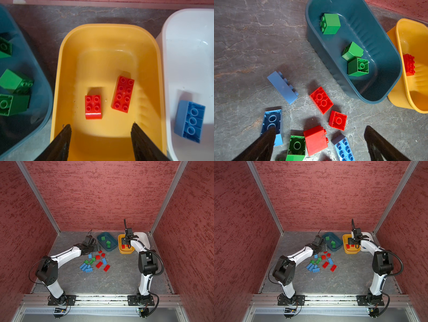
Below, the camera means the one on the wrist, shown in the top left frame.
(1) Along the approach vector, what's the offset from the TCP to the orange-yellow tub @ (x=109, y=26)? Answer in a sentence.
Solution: To be level with the orange-yellow tub @ (x=109, y=26), the gripper must still advance 11.2 centimeters.
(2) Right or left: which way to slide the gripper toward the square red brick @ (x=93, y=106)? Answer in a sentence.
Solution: Horizontally, the square red brick @ (x=93, y=106) is offset from the gripper to the left.
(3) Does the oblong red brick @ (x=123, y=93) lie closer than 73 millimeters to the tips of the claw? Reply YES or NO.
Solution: NO
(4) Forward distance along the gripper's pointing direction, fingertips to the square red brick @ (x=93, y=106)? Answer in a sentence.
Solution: The square red brick @ (x=93, y=106) lies ahead of the gripper tips, along the gripper axis, by 7.3 centimeters.
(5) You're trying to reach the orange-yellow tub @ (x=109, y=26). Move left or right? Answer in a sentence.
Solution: The orange-yellow tub @ (x=109, y=26) lies to the gripper's right.
